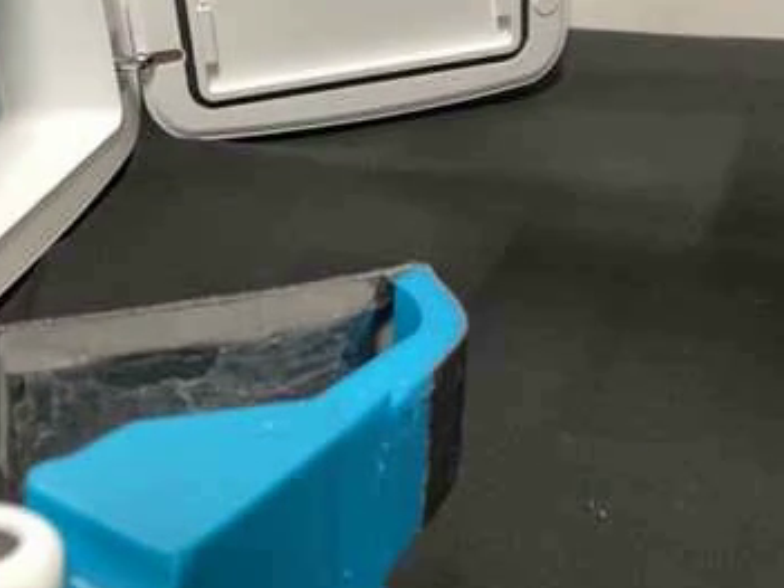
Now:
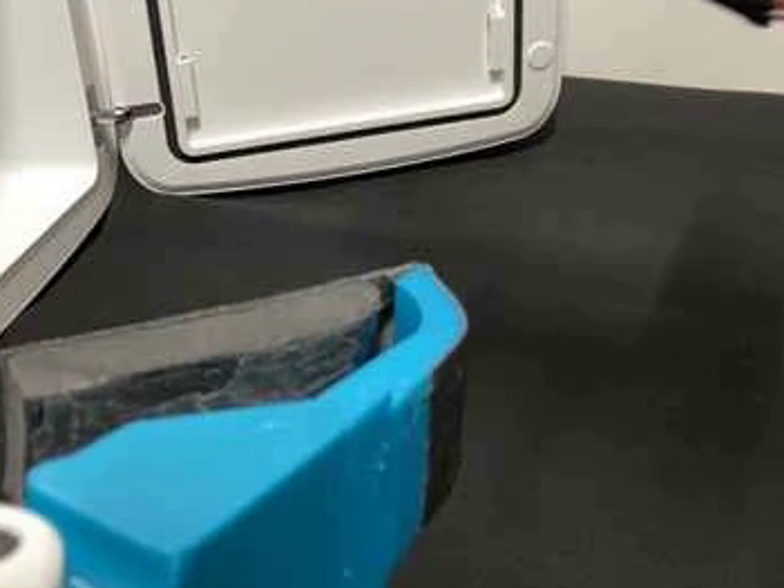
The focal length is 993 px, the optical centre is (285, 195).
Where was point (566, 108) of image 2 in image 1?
[571, 55]
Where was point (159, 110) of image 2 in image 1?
[180, 56]
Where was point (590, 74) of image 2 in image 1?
[591, 25]
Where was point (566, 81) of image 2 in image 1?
[570, 30]
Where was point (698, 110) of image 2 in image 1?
[699, 56]
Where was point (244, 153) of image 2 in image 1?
[262, 98]
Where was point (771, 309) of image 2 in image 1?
[768, 224]
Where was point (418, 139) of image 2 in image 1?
[428, 85]
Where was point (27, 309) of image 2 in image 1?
[62, 238]
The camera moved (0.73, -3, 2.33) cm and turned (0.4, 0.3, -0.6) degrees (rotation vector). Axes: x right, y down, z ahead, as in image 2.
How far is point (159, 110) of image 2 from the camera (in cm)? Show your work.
In image 1: (180, 56)
Lens distortion: small
Corrected for the turn = (180, 56) rotated by (-0.4, -0.3, 0.6) degrees = (176, 62)
Disparity in y = 62 − 110 = -48 px
Pixels from centre = 62 − 195 = -133 px
Depth = (focal length × move down − pixels from centre × move ahead) / disparity = (993 × (-3) − (-133) × 2.33) / (-48) = (-2979 − (-309.89)) / (-48) = -2669.11 / (-48) = 55.6 cm
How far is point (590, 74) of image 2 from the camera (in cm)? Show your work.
In image 1: (591, 25)
Lens distortion: small
Corrected for the turn = (591, 25) rotated by (-0.4, -0.3, 0.6) degrees = (587, 36)
Disparity in y = 36 − 74 = -38 px
Pixels from centre = 36 − 195 = -159 px
Depth = (focal length × move down − pixels from centre × move ahead) / disparity = (993 × (-3) − (-159) × 2.33) / (-38) = (-2979 − (-370.47)) / (-38) = -2608.53 / (-38) = 68.6 cm
